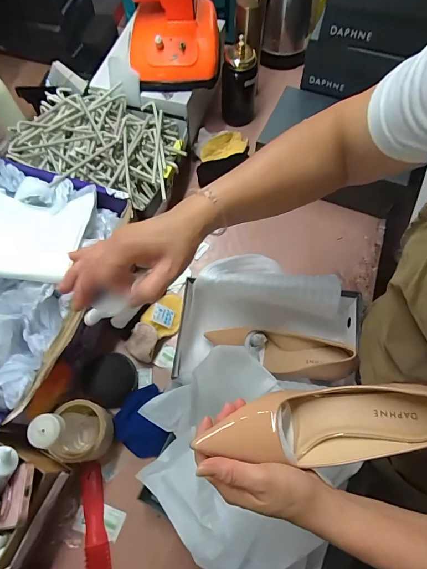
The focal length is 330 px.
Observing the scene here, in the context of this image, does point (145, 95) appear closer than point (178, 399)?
No

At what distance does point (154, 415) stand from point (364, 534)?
29.9 centimetres

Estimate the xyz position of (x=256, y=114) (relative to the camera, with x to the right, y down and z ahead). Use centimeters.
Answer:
(10.7, -41.3, 89.1)

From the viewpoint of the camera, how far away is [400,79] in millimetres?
310

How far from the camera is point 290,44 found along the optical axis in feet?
3.18

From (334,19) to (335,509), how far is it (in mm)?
778

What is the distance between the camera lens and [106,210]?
0.60 meters

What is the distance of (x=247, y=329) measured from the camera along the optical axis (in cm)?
59.9

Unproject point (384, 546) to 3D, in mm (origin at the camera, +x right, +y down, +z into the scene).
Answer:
(141, 216, 247)

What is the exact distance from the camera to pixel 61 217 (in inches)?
23.00

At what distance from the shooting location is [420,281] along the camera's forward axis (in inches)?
11.25

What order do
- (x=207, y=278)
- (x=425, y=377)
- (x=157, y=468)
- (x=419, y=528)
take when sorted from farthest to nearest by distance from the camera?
(x=207, y=278) → (x=157, y=468) → (x=425, y=377) → (x=419, y=528)

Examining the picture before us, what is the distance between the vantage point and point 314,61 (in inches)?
28.64

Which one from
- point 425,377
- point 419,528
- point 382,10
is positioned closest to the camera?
point 419,528

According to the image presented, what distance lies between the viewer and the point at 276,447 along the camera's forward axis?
29.5 cm

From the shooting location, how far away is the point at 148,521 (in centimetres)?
47.9

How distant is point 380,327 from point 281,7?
875 mm

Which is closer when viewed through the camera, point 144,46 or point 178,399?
point 178,399

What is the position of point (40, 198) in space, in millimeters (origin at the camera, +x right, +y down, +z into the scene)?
(-293, -140, 580)

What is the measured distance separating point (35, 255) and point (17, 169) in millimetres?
156

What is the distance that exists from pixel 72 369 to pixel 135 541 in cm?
28.9

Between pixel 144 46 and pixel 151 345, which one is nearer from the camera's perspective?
pixel 151 345

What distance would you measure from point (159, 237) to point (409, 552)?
34.2 cm
